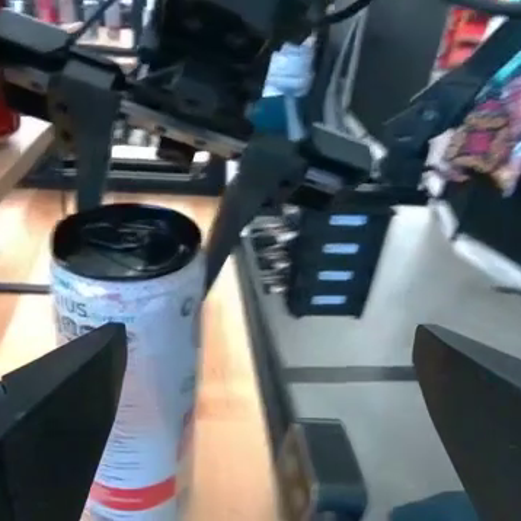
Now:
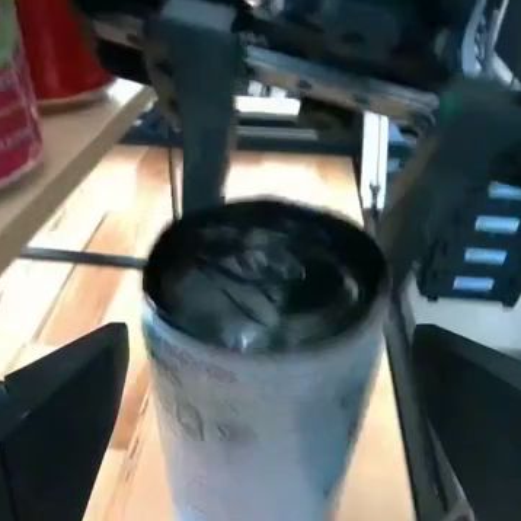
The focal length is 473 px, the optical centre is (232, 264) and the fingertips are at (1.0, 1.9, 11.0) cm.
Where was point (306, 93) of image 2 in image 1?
[163, 135]
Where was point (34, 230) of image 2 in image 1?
out of view
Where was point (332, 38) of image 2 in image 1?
[180, 101]
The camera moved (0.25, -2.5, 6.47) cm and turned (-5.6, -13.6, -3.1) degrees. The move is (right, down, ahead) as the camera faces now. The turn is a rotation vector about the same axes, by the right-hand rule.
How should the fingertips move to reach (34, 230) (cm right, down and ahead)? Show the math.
In image 1: out of view, so can't triangulate
Depth ≈ 14.7 cm
Right of the camera = (x - centre x) × depth / focal length = (34 - 232) × 14.7 / 473 = -6.2 cm
Down from the camera = (y - centre y) × depth / focal length = (230 - 264) × 14.7 / 473 = -1.1 cm
Offset = (right, down, depth) - fingertips = (-6.2, -1.1, 14.7) - (1.0, 1.9, 11.0) = (-7.2, -3.0, 3.7) cm
Would closing now pinch that exact spot? no
